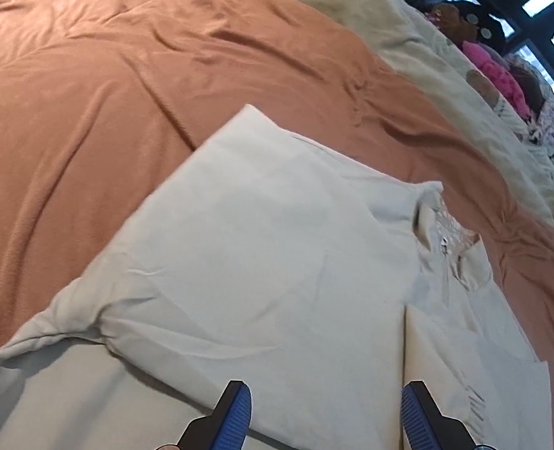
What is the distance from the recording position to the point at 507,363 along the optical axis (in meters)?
0.358

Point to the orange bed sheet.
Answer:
(46, 83)

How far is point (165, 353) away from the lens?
0.166 m

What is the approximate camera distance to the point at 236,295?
220 mm

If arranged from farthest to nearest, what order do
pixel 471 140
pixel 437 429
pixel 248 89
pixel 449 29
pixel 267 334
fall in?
pixel 449 29 > pixel 471 140 > pixel 248 89 > pixel 267 334 > pixel 437 429

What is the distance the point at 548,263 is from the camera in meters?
0.600

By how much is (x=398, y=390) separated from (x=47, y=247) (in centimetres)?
28.6

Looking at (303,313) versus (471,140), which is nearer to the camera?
(303,313)

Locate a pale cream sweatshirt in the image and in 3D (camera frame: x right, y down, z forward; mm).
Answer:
(266, 275), at (-8, 37, 244)

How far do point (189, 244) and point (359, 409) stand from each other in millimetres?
168

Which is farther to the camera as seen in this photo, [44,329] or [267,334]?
[267,334]

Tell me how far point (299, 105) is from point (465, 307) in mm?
355

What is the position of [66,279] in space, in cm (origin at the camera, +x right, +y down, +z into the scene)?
(-13.2, 2.5, 18.0)

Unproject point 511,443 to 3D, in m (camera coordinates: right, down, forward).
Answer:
(0.255, 0.227, 0.245)

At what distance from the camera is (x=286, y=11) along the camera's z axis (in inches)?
22.74

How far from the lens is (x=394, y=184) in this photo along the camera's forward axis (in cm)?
41.7

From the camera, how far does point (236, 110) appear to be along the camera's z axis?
1.235 feet

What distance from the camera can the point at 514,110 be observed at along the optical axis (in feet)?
3.908

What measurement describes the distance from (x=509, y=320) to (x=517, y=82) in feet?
4.456
